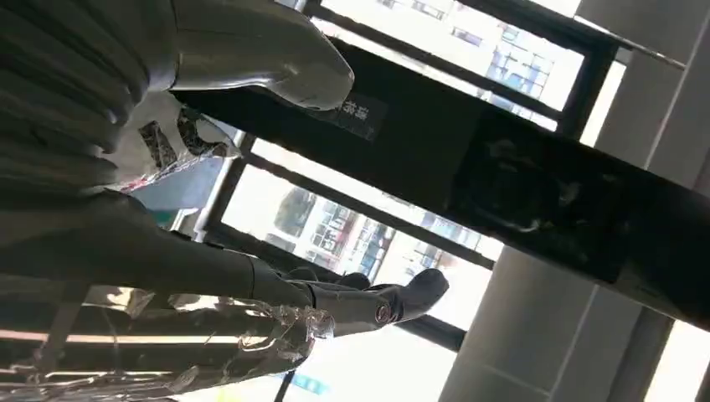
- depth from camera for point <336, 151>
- 43.7 cm
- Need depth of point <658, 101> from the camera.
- 179.8 cm
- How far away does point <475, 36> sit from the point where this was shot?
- 209.5 cm
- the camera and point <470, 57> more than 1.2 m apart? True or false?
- True
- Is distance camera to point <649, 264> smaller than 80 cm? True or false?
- True
